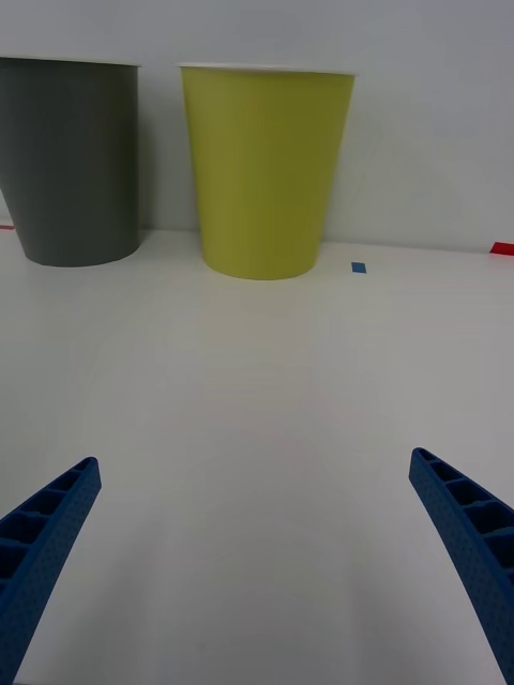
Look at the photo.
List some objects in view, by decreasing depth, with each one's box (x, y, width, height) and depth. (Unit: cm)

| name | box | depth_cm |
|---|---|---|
| dark gray paper cup | [0, 58, 138, 209] | 48.0 |
| yellow paper cup | [181, 64, 173, 215] | 44.4 |

